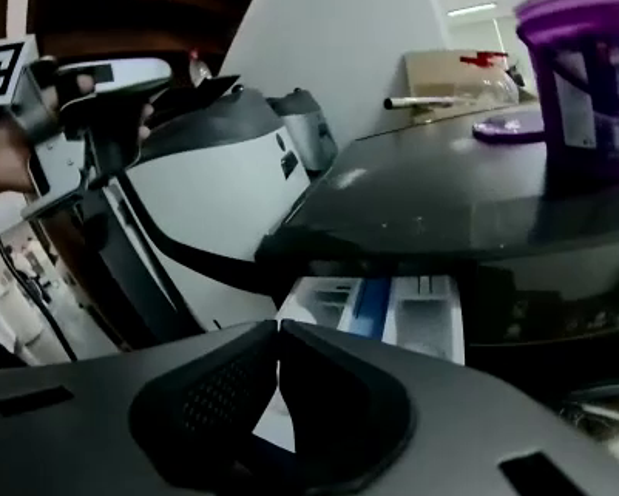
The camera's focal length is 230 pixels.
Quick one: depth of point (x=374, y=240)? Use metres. Approximately 0.217 m.
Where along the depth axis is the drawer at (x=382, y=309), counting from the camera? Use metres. About 0.207 m.
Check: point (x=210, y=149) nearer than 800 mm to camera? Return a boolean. true
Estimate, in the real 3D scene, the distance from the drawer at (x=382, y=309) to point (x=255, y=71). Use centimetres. Around 168.9 cm.
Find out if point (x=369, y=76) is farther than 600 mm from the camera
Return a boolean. true
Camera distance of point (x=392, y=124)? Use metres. Somewhere near 1.313 m.
